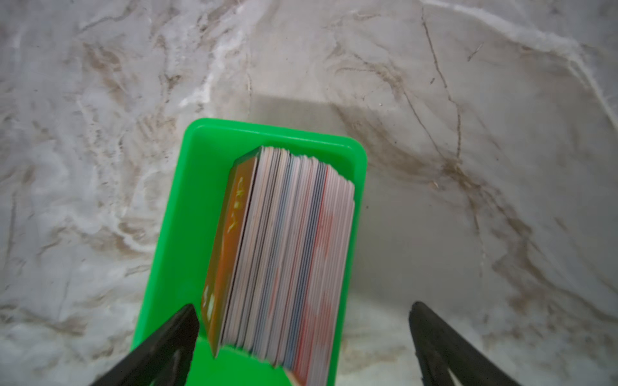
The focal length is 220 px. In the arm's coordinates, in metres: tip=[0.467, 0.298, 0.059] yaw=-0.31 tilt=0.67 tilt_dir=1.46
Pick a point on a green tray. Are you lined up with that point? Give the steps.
Green tray: at (217, 140)
Where the gripper would land if it went straight down: (305, 315)
Gap right in the image ≈ -0.051 m
Gap up in the image ≈ 0.081 m
Image right, in the arm's axes = (cos(yaw), sin(yaw)) = (cos(-0.31), sin(-0.31)) = (0.952, -0.305)
Image up, in the arm's axes = (-sin(yaw), cos(yaw)) = (0.305, 0.952)
Move = gap right * image right + gap up * image up = -0.051 * (0.952, -0.305) + 0.081 * (0.305, 0.952) = (-0.024, 0.093) m
New position = tip + move = (0.467, 0.298) + (-0.024, 0.093) = (0.443, 0.391) m
Length of the move = sqrt((-0.024)^2 + 0.093^2) = 0.096 m
Lined up (within 0.02 m)? 0.096 >= 0.02, so no
